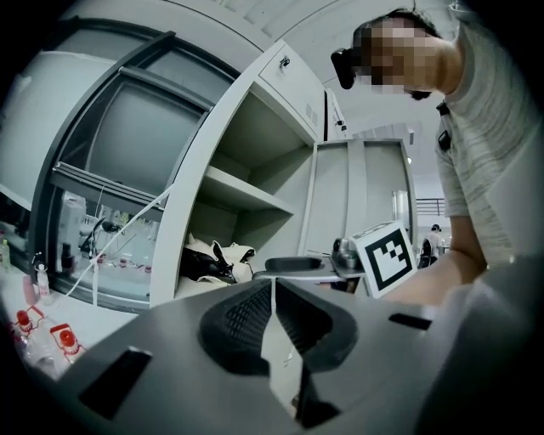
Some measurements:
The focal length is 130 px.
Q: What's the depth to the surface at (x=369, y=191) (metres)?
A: 0.244 metres
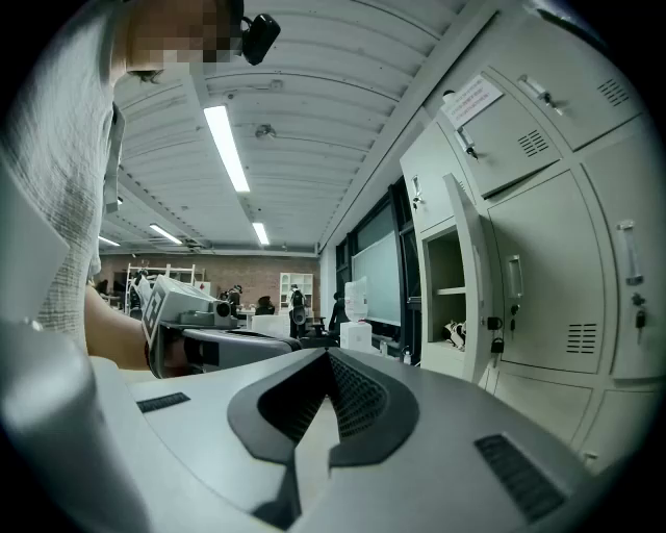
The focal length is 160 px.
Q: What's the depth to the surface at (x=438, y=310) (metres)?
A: 0.556 metres
